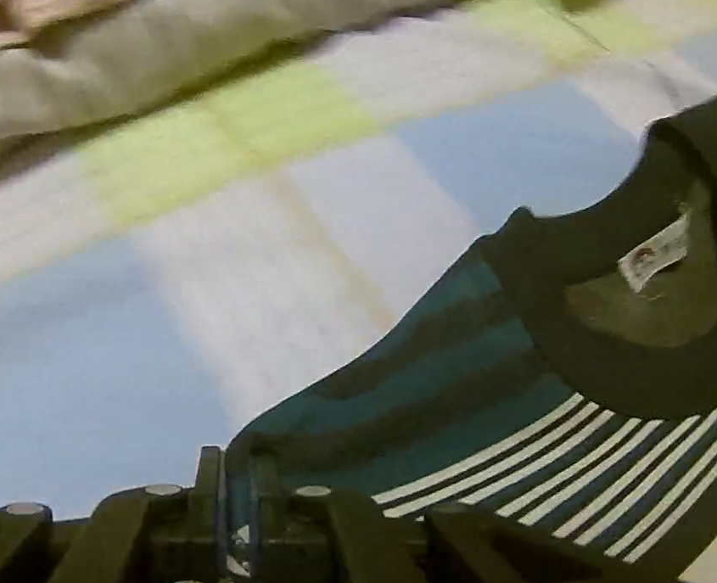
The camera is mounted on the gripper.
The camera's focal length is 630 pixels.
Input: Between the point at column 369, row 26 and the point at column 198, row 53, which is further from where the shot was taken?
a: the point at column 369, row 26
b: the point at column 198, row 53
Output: a
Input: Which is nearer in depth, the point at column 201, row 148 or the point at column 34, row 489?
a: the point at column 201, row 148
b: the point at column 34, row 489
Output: b
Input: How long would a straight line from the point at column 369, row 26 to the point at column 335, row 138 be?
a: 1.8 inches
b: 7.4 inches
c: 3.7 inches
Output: c
